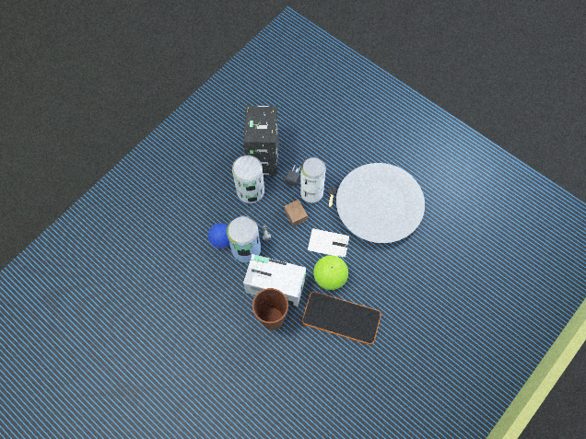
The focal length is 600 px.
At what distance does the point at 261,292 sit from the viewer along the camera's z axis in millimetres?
1217

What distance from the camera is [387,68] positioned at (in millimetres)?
2604

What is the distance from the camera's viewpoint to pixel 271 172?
1428mm

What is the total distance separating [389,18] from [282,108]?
141.6 cm

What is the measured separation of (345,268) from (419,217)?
0.224m

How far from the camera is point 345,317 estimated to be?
130.3 cm

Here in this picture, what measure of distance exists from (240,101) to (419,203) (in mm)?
513

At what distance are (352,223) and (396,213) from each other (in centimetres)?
10.7

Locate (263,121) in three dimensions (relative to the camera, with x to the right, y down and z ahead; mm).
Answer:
(-63, -213, 1317)

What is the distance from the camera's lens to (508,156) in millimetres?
1460

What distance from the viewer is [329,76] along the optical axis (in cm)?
155.2

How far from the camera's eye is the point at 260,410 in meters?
1.237

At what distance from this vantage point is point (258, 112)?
1326 mm

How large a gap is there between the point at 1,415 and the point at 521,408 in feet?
3.390

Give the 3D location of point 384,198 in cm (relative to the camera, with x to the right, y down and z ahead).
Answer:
(21.3, -4.9, 141.5)

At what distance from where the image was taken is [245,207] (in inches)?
55.58

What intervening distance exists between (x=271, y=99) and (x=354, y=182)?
31.1 centimetres

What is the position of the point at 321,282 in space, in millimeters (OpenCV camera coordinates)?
(60, 133, 1290)
